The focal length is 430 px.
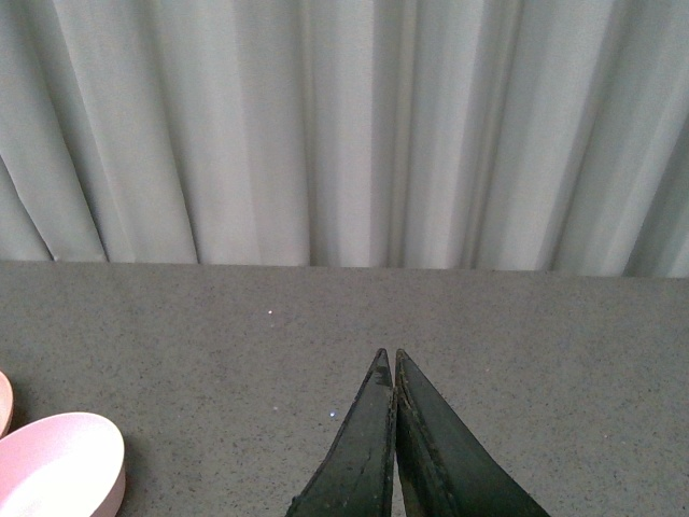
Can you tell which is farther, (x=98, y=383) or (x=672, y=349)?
(x=672, y=349)

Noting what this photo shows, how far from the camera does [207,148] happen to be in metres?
0.563

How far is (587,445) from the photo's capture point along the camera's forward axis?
1.291 feet

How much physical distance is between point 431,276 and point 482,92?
25.7 cm

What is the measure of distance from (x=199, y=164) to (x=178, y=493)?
40.0 centimetres

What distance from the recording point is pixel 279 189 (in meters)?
0.587

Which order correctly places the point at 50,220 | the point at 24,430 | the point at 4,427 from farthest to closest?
1. the point at 50,220
2. the point at 4,427
3. the point at 24,430

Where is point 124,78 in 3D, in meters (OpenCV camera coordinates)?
(-0.260, -0.218, 0.500)

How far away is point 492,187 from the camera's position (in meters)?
0.631

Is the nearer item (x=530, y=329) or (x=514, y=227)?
(x=530, y=329)

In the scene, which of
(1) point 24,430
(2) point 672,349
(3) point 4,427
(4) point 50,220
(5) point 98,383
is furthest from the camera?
(4) point 50,220

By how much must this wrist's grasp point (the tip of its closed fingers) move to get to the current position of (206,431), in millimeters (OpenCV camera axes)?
(-141, 138, 307)

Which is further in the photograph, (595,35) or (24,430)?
(595,35)

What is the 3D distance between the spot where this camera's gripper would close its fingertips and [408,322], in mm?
450

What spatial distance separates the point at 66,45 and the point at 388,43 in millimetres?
379

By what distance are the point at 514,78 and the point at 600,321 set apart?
0.332 m

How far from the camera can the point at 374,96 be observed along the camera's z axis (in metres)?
0.524

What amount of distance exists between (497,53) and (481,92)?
0.158ft

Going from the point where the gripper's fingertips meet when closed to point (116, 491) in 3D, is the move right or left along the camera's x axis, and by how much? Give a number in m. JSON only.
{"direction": "left", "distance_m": 0.185}

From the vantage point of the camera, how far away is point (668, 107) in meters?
0.513

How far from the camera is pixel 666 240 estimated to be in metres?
0.629

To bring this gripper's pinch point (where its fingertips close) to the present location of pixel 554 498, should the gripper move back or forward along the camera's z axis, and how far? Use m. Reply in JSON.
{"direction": "forward", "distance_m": 0.252}

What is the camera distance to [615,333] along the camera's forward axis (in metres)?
0.525

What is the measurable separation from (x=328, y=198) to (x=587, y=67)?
35.7 cm

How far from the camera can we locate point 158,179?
576 millimetres

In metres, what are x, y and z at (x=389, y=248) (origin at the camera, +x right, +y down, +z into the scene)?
(0.069, -0.024, 0.674)

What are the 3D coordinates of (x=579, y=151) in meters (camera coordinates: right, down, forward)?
(0.316, -0.151, 0.573)
